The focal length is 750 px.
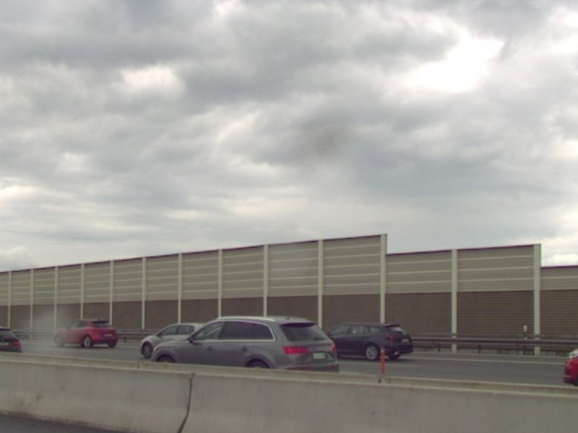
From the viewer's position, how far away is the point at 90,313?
185 ft

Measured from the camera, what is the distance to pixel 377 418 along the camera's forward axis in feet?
23.6

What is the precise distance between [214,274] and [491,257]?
18494 millimetres

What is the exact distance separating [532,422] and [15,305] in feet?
211

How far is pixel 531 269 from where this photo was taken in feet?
113

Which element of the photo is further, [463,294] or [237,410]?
[463,294]

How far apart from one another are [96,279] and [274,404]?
50.8 metres

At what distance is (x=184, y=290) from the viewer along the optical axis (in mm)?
49284

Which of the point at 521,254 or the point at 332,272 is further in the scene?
the point at 332,272

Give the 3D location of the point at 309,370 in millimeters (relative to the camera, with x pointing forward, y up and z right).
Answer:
(15386, -3086, 416)

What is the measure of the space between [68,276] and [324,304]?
26.6 m

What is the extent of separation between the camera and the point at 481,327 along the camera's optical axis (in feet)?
116

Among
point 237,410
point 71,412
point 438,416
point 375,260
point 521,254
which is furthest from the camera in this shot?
point 375,260

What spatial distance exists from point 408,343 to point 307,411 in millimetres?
20466

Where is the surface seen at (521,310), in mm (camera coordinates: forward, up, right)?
(34347, -4175, 10489)

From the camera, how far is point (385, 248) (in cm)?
3943

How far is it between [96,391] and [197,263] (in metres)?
38.9

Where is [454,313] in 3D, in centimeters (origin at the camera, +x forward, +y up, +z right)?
(3634, -455, 791)

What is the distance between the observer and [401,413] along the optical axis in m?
7.07

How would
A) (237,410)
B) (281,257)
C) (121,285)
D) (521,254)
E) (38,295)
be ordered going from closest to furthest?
(237,410) → (521,254) → (281,257) → (121,285) → (38,295)

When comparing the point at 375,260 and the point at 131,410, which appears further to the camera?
the point at 375,260

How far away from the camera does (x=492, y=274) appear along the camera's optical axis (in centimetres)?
3560

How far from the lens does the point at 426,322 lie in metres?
37.2
